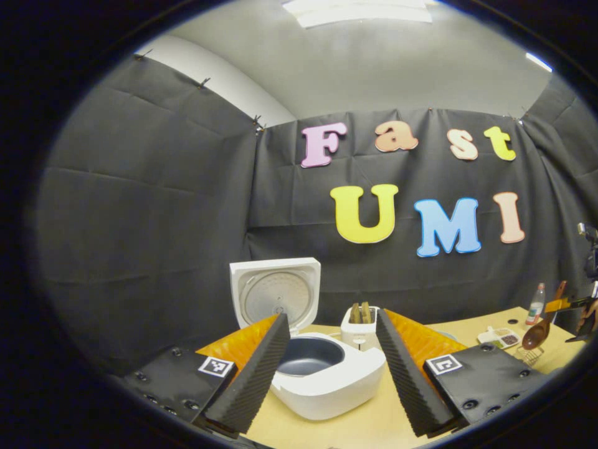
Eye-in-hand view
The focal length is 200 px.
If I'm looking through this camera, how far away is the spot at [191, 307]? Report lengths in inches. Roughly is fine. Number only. 31
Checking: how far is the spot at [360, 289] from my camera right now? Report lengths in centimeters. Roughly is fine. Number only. 93
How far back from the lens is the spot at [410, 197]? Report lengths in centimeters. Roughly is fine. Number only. 89
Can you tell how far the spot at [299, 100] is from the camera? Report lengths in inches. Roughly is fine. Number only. 102
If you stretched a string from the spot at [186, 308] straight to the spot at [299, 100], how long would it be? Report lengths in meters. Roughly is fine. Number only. 3.29
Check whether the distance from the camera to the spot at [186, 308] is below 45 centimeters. Nope.
